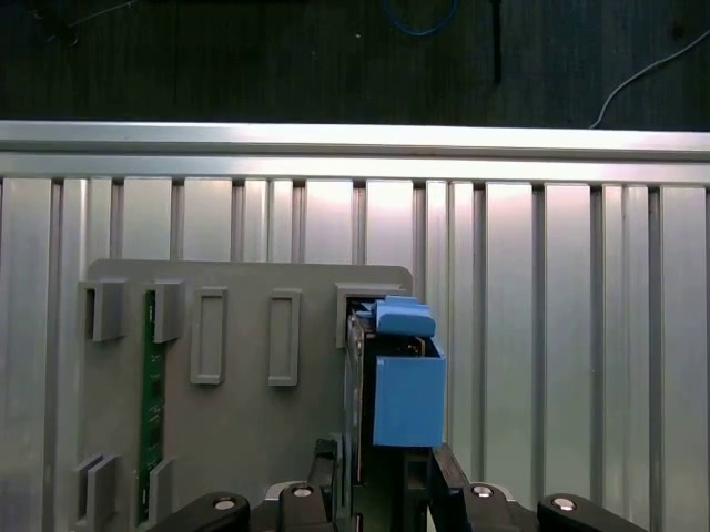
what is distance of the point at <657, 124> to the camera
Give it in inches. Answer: around 44.9in
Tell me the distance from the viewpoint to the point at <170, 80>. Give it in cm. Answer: around 111.7cm
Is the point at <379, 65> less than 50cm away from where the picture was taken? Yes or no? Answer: no
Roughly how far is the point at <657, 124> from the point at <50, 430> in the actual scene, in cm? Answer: around 140.0cm
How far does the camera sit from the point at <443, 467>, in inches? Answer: around 4.8in
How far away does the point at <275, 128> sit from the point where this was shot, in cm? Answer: around 28.8cm
